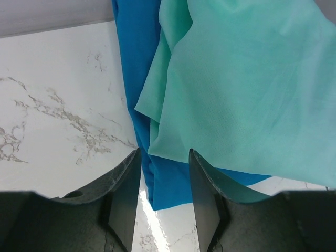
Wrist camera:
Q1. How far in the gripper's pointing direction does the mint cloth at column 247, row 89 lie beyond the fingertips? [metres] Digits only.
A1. 0.058

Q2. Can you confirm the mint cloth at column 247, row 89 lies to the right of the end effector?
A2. Yes.

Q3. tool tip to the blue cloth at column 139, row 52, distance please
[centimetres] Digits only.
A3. 9.3

